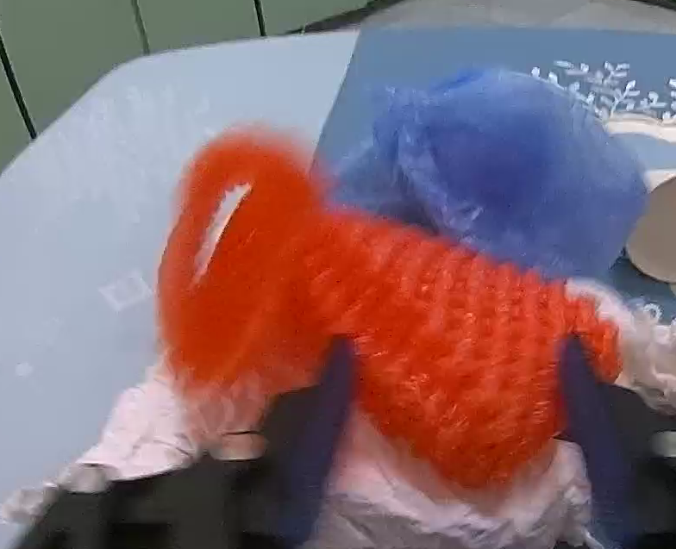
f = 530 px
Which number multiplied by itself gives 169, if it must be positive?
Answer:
Thirteen
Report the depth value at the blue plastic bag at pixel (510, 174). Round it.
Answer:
6 inches
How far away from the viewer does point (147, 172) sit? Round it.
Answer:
12 inches
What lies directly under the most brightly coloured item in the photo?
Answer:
Crumpled white material
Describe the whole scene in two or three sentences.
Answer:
A blurry orange-red knitted item sits in front of two dark gripper fingers, with crumpled white material beneath it. Behind it is a crinkled blue plastic bag on a pale blue and darker blue surface with white decorations. Green panels are visible in the background at the top left.
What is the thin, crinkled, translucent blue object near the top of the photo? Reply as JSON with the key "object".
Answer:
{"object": "plastic bag"}
